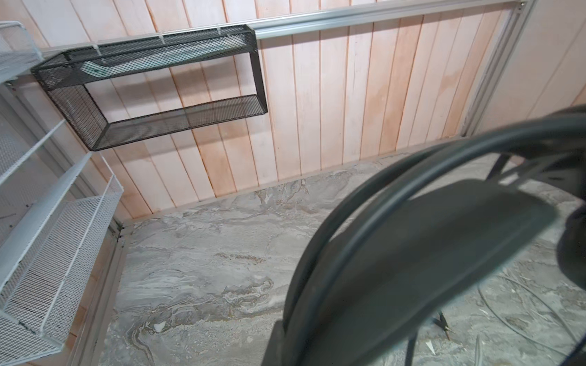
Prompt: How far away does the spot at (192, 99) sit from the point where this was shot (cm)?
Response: 56.4 centimetres

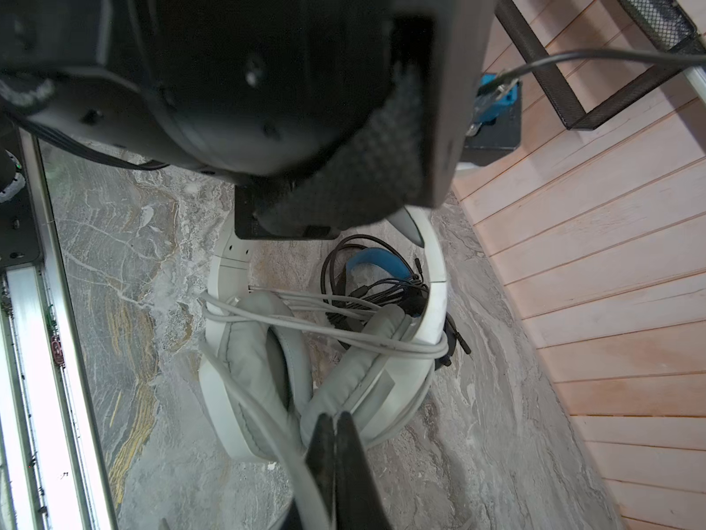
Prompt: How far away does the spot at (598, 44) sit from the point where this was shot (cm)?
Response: 50.9 centimetres

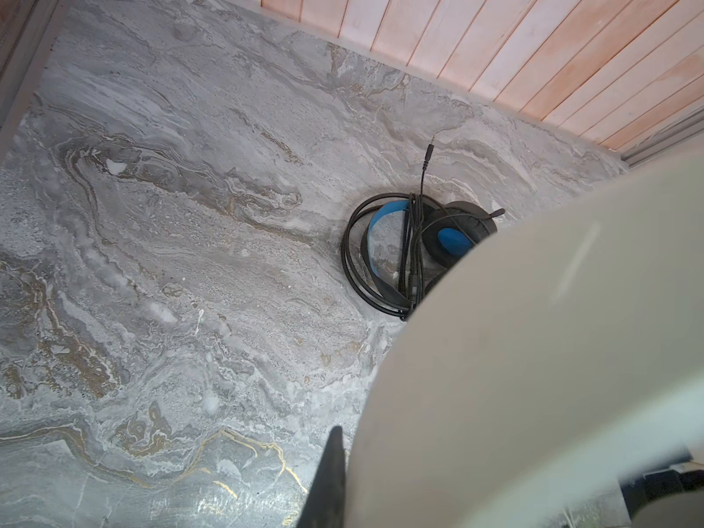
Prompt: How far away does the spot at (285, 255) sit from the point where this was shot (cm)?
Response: 40.7 centimetres

